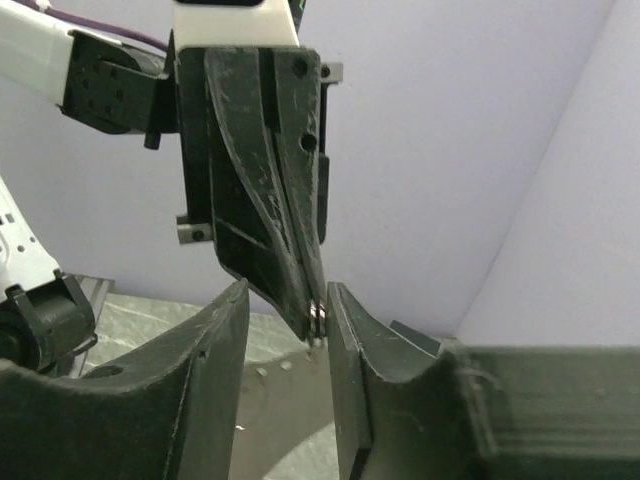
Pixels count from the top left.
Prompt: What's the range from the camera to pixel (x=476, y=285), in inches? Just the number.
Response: 36.5

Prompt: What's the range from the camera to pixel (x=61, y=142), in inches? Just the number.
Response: 23.4

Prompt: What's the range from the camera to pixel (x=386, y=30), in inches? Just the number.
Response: 26.1

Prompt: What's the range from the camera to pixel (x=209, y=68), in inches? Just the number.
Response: 6.9

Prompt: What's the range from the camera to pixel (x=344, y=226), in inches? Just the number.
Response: 30.6

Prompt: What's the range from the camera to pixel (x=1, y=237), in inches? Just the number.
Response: 14.3

